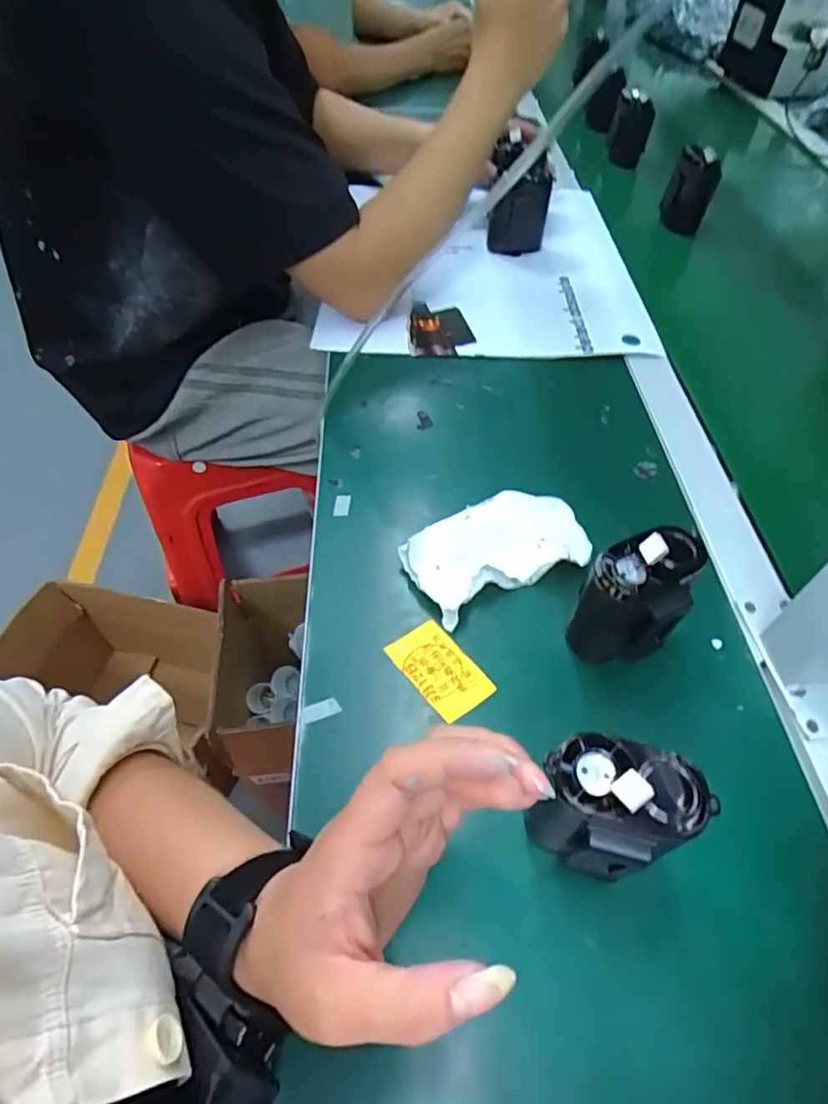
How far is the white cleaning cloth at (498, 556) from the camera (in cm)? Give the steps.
Opposite edges: (419, 589), (574, 512)
Real size: about 12.6 cm
Size in the image = sqrt((574 - 419)^2 + (589 - 512)^2) = 173 px
Focal length: about 590 px
Distance from the camera = focal length * real size / size in the image = 590 * 12.6 / 173 = 43.0 cm
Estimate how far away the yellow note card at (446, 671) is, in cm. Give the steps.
Opposite edges: (407, 633), (474, 709)
Real size: about 6.5 cm
Size in the image = sqrt((474 - 407)^2 + (709 - 633)^2) = 101 px
Distance from the camera = focal length * real size / size in the image = 590 * 6.5 / 101 = 38.0 cm
